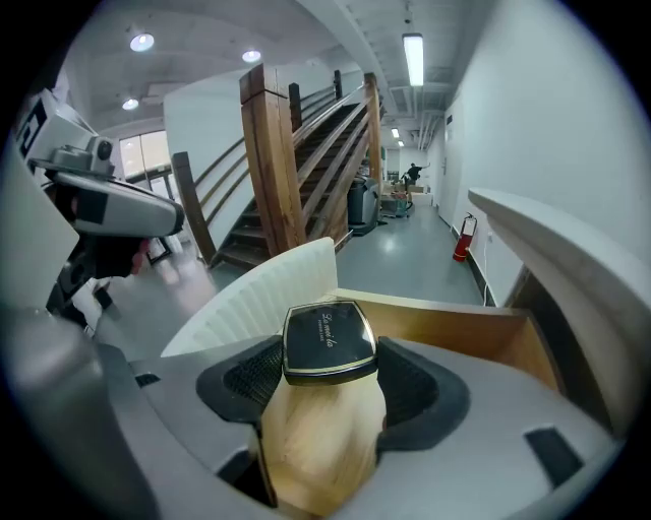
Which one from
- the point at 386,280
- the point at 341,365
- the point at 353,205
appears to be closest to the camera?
the point at 341,365

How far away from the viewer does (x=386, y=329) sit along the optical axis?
196mm

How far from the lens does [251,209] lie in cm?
191.7

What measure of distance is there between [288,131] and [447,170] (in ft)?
10.196

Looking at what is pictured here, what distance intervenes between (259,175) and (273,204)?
0.149 meters

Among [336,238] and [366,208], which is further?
[366,208]

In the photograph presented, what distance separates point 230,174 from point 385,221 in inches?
95.10

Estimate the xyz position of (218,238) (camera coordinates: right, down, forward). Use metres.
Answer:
(-1.399, -0.313, 1.662)

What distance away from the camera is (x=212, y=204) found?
151.6 centimetres

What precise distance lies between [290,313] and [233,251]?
187.4cm

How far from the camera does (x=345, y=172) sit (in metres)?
1.512

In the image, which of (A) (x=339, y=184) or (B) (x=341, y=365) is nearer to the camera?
(B) (x=341, y=365)

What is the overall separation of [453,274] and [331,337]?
1.568m

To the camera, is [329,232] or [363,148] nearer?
[329,232]

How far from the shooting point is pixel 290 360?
0.278 ft

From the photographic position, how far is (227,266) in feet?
5.267

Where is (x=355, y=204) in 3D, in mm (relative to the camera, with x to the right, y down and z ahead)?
(312, -728, 1830)

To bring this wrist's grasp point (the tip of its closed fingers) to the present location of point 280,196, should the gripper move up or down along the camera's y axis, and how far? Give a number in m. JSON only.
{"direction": "up", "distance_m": 0.347}

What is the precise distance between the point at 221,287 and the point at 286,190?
1199mm

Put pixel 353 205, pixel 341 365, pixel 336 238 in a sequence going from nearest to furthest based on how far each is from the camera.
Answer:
1. pixel 341 365
2. pixel 336 238
3. pixel 353 205

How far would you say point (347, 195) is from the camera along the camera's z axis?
5.853 feet

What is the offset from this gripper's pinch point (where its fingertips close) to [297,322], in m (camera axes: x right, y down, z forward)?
(-0.017, -0.010, 0.000)

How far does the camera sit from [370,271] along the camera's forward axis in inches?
53.74

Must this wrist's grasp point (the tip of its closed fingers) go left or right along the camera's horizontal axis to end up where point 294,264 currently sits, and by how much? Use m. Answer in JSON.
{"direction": "left", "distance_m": 0.030}

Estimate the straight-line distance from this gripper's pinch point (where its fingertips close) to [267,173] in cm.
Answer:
69.8

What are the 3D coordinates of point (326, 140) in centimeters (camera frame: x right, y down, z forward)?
(-3.2, -88.1, 93.4)

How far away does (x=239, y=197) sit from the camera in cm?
179.6
